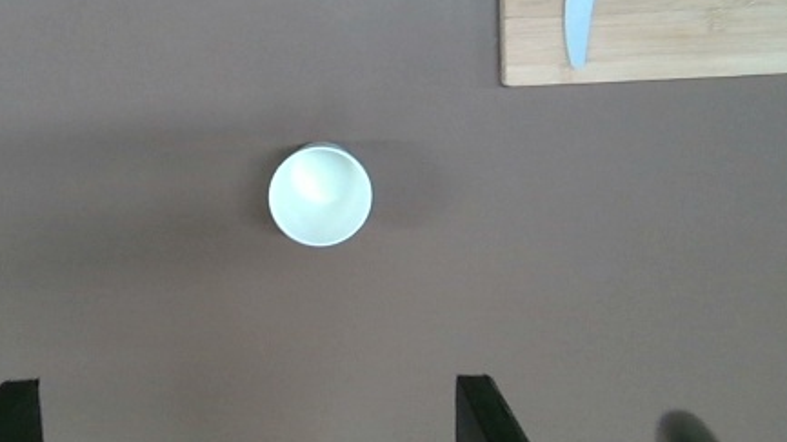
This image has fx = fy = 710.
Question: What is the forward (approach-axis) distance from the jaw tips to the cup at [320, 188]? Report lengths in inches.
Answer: 16.4 in

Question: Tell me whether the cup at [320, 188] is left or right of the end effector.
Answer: Right

